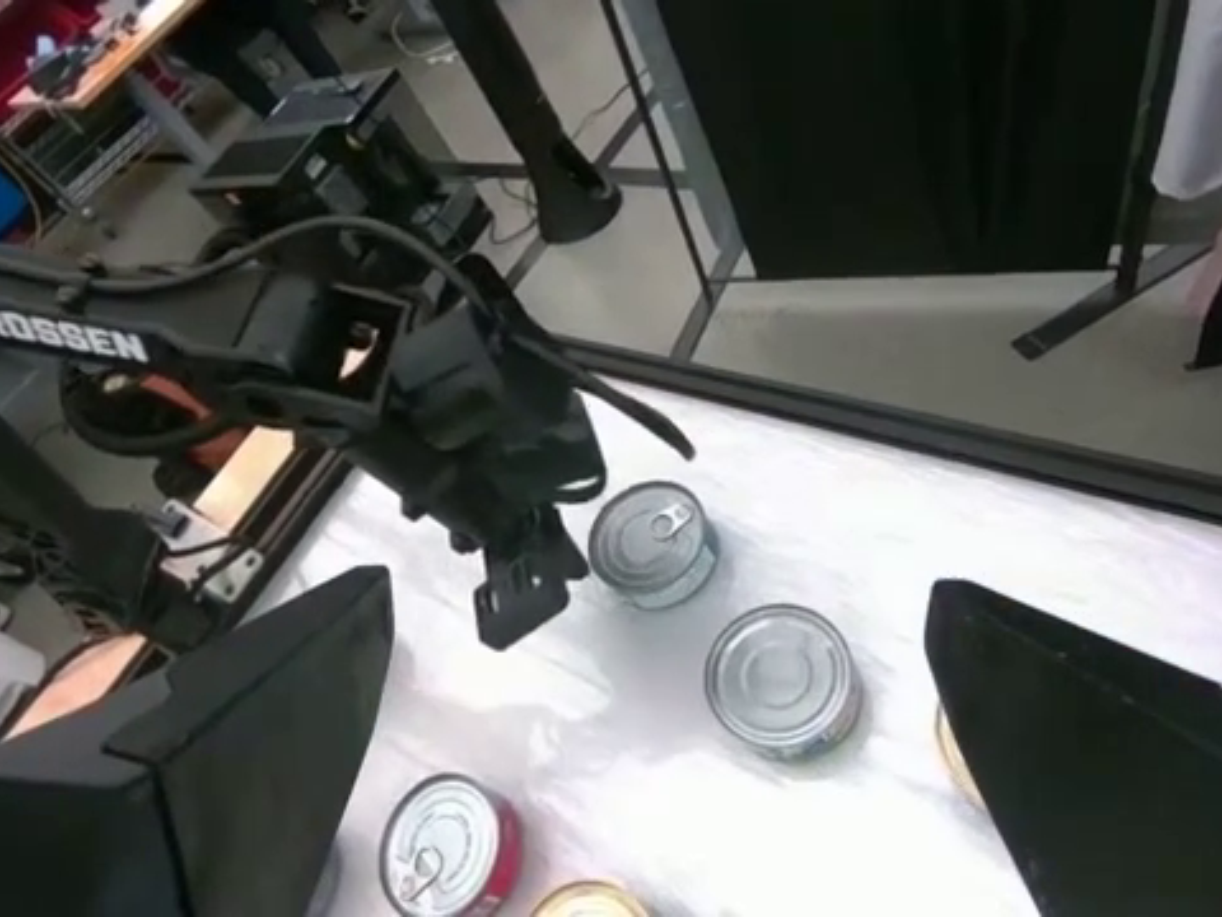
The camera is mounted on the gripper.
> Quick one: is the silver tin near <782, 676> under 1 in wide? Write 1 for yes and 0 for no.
0
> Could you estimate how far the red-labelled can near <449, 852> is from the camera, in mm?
I'd say 496 mm.
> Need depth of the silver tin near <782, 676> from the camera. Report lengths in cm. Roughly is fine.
47 cm.
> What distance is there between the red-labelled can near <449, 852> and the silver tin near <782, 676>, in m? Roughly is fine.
~0.23 m
